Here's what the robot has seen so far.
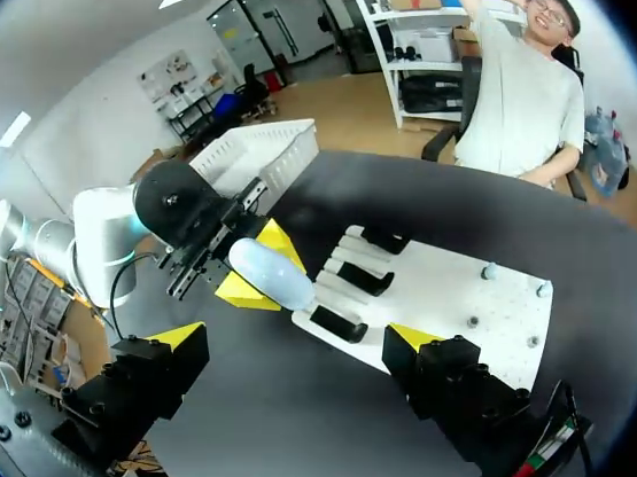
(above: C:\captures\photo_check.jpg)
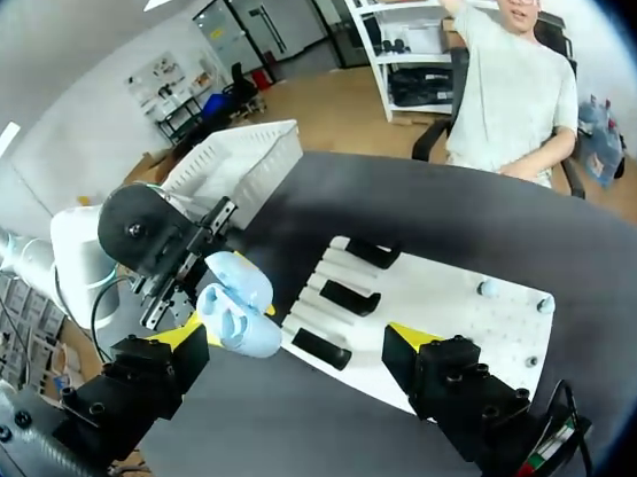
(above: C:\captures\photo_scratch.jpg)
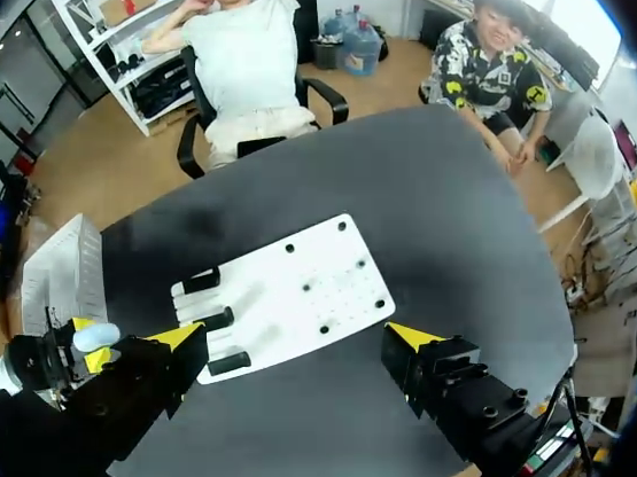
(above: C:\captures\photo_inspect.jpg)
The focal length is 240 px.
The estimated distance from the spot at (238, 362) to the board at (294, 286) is 0.129m.
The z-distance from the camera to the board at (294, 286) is 0.323m.
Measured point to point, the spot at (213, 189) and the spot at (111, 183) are 1.738m apart.
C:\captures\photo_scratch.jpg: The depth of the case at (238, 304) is 0.109m.
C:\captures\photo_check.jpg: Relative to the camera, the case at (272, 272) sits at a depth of 0.127m.
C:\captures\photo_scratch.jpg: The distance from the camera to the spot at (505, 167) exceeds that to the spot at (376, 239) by 0.204m.
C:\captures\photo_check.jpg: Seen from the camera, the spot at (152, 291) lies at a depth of 0.434m.
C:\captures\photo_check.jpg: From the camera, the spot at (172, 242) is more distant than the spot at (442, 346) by 0.118m.
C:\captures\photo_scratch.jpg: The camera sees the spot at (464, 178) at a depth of 0.314m.
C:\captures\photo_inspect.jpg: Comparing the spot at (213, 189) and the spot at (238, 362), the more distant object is the spot at (213, 189).
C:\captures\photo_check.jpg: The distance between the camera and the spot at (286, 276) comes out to 0.128m.
